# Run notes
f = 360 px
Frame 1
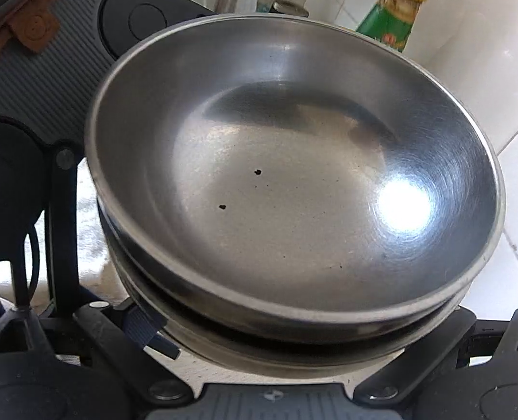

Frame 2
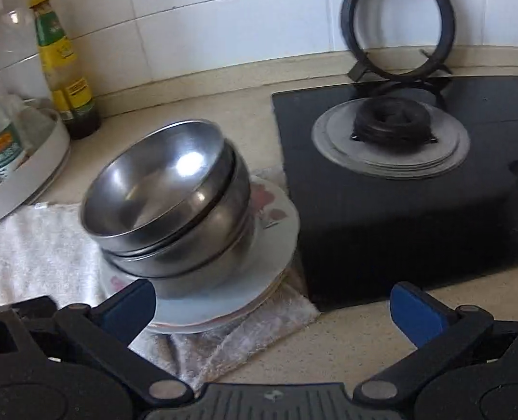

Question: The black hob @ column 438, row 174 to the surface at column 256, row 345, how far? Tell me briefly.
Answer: approx 26.9 centimetres

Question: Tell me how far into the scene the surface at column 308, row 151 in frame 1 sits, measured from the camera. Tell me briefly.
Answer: Maybe 12.3 centimetres.

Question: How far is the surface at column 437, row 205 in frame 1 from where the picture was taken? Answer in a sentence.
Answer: The camera is 10.3 centimetres from the surface at column 437, row 205 in frame 1.

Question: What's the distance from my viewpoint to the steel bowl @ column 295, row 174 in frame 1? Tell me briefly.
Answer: Roughly 11.9 centimetres.

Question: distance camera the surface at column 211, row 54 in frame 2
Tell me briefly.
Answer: Looks like 59.1 centimetres.

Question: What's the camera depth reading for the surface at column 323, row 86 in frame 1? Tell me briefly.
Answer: Close to 12.4 centimetres.

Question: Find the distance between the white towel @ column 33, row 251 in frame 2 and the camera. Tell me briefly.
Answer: 37.2 centimetres or so.

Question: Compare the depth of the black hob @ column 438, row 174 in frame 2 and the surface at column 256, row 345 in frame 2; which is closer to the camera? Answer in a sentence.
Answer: It's the surface at column 256, row 345 in frame 2.

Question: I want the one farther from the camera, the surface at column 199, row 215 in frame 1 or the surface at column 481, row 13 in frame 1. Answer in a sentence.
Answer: The surface at column 481, row 13 in frame 1 is the farther one.

